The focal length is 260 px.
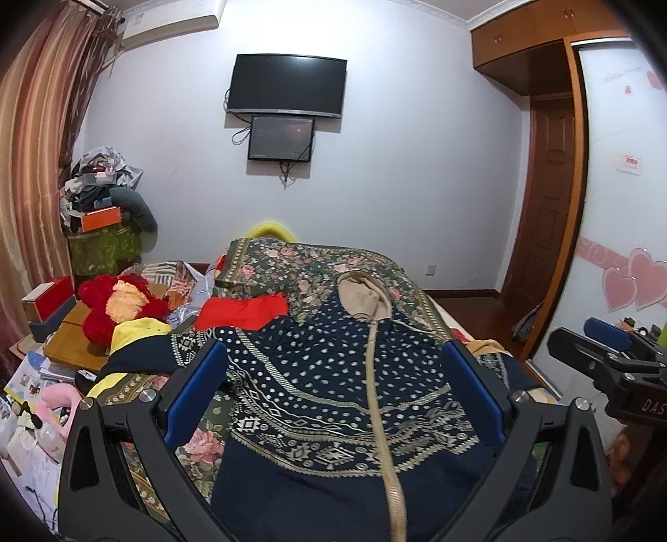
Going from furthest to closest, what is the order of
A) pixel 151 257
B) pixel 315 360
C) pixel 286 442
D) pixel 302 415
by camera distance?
pixel 151 257, pixel 315 360, pixel 302 415, pixel 286 442

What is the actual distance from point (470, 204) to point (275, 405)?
2.059 m

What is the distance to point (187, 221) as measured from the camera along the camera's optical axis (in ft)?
5.107

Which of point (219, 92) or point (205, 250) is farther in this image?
point (205, 250)

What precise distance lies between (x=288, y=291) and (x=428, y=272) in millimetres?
1522

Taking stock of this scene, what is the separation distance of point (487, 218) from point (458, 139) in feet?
2.428

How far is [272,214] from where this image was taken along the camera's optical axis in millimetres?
1652

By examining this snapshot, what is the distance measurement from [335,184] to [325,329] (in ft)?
4.228

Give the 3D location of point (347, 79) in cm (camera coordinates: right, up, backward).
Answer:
(8.9, 128.4, -137.5)

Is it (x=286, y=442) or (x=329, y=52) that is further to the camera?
(x=329, y=52)

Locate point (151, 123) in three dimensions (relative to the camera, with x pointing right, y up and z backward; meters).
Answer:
(-1.290, 1.033, -1.242)

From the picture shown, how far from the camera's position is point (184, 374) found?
0.274 ft

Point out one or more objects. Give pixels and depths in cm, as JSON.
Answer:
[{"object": "smaller screen", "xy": [281, 139], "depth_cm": 140.6}, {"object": "yellow garment", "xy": [137, 334], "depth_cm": 46.6}, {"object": "red plush toy", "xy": [117, 304], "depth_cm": 50.1}, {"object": "navy hooded jacket", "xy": [345, 400], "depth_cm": 38.6}, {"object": "floral bedspread", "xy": [308, 267], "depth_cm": 93.4}, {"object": "dark television", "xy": [287, 85], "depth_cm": 128.2}]

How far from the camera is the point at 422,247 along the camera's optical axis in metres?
1.924

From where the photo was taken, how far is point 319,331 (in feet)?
1.816

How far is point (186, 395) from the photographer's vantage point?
0.075m

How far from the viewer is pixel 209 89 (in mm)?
1246

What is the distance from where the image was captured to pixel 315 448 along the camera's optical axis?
0.900 feet
